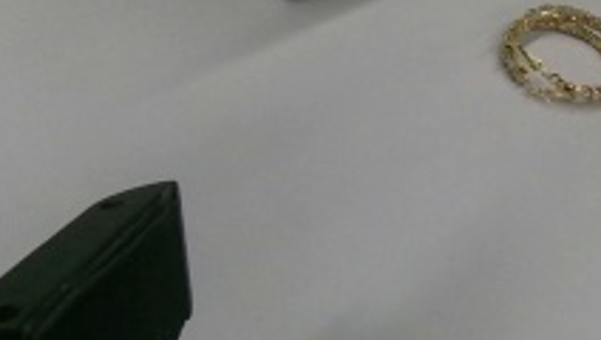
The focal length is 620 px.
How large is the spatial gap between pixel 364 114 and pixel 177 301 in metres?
0.111

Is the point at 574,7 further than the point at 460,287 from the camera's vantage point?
Yes

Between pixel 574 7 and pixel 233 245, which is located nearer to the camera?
pixel 233 245

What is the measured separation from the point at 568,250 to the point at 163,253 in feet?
0.378

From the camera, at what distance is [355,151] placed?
180mm

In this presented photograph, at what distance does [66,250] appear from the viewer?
0.077 m

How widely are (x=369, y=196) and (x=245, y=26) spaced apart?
82mm

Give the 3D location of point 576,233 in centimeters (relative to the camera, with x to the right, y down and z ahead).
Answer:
(7.7, 1.8, 16.2)

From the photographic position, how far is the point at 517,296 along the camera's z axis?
0.150 meters

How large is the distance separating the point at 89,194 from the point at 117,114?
2.9 cm

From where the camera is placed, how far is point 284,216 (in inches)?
6.54

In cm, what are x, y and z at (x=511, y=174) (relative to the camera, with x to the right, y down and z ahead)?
(6.2, 0.1, 17.5)

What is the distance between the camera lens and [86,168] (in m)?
0.176

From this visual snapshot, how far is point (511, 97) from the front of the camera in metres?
0.196

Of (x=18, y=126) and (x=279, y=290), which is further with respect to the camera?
(x=18, y=126)

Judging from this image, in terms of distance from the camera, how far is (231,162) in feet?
0.584

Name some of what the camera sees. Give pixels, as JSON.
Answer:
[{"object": "bracelet", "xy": [565, 55]}]

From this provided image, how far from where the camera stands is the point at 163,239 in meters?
0.088
